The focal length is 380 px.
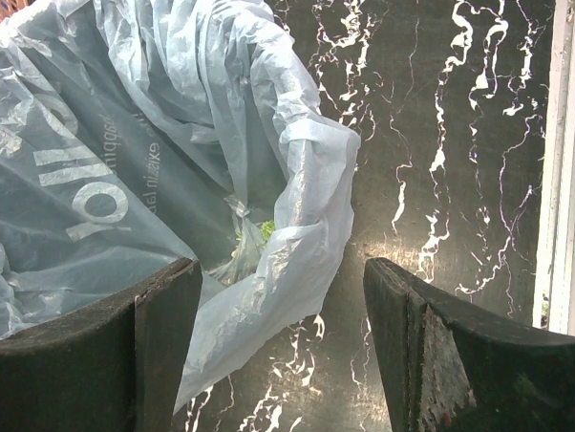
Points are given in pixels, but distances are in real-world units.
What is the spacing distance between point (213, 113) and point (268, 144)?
0.054 meters

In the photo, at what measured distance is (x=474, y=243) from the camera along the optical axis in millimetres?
407

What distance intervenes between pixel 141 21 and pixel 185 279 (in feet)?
0.555

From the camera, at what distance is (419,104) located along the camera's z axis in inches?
17.74

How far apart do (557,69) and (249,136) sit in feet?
1.306

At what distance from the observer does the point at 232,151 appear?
306 mm

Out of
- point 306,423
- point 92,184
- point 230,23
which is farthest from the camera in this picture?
point 306,423

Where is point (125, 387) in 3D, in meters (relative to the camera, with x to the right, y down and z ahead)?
(-0.040, 0.042, 0.092)

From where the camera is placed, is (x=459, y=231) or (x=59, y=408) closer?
(x=59, y=408)

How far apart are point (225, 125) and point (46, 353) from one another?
0.221 meters

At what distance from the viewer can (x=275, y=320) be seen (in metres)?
0.173

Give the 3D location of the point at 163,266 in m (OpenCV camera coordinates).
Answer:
(-0.116, 0.047, 0.354)

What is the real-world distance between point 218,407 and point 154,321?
1.218 ft

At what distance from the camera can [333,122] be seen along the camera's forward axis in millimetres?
191

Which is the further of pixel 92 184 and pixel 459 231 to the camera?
pixel 459 231

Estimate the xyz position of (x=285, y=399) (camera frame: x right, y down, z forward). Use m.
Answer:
(-0.003, 0.203, 0.413)

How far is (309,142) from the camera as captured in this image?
174 mm

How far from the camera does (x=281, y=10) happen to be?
0.517m

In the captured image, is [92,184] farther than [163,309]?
Yes

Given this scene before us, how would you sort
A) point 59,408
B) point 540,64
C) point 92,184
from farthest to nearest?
point 540,64, point 92,184, point 59,408

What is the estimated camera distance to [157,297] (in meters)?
0.110

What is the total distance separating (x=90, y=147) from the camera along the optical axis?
285mm

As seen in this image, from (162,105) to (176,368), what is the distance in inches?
7.98
